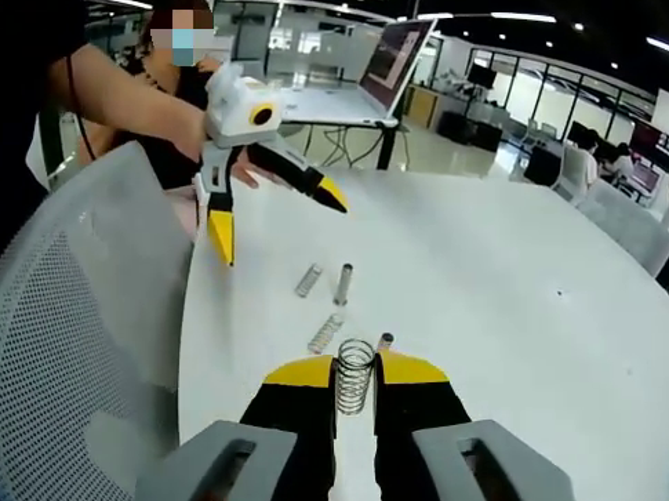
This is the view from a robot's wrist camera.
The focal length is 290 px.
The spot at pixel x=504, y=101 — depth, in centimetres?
Roughly 449.5 cm.
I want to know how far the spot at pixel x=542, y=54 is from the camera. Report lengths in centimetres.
Roughly 352.1 cm.
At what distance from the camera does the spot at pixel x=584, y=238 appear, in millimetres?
Maybe 641 mm.
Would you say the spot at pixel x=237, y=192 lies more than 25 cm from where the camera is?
Yes.
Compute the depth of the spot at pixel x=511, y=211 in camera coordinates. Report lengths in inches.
That's 26.5 in.
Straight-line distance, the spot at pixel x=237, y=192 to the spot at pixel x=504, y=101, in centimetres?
About 597.9 cm.
